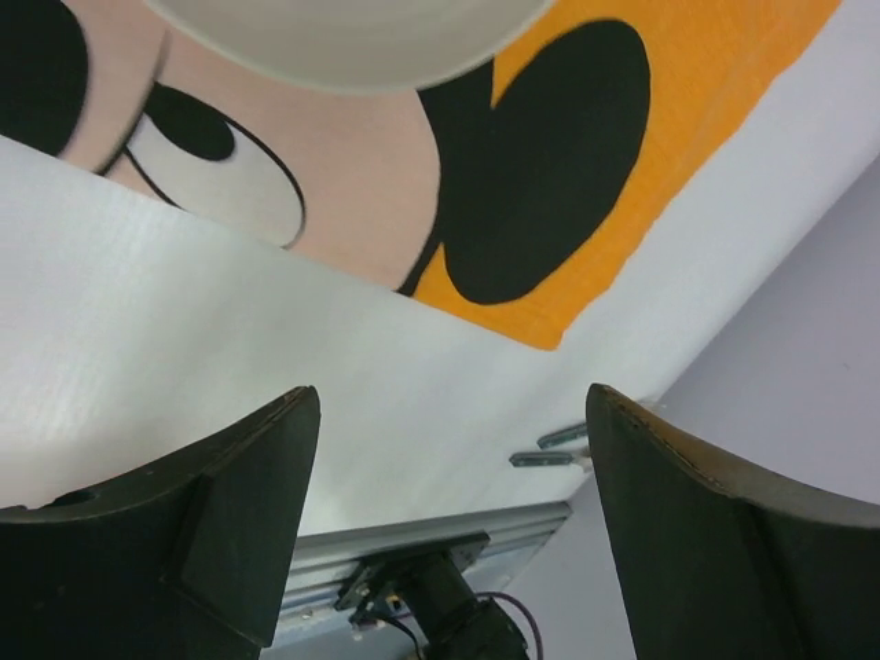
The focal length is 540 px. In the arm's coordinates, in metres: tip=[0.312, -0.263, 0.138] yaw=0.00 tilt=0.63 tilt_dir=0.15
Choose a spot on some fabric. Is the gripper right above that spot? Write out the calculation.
Fabric: at (497, 193)
Spot straight below the gripper: (278, 209)
Offset right in the image ≈ 0.114 m
Offset up in the image ≈ -0.031 m, ignoring height (the point only appears above the landing spot because of the viewpoint)
Image right, in the arm's axes = (cos(yaw), sin(yaw)) = (cos(0.00), sin(0.00)) = (1.000, 0.000)
Image up, in the arm's axes = (-sin(yaw), cos(yaw)) = (0.000, 1.000)
Move = offset right × image right + offset up × image up = 0.114 × (1.000, 0.000) + (-0.031) × (0.000, 1.000) = (0.114, -0.031) m
Goal = tip + move = (0.312, -0.263) + (0.114, -0.031) = (0.426, -0.294) m
Distance to move = √(0.114² + (-0.031)²) = 0.118 m
Lined up (within 0.02 m)? 0.118 ≥ 0.02, so no
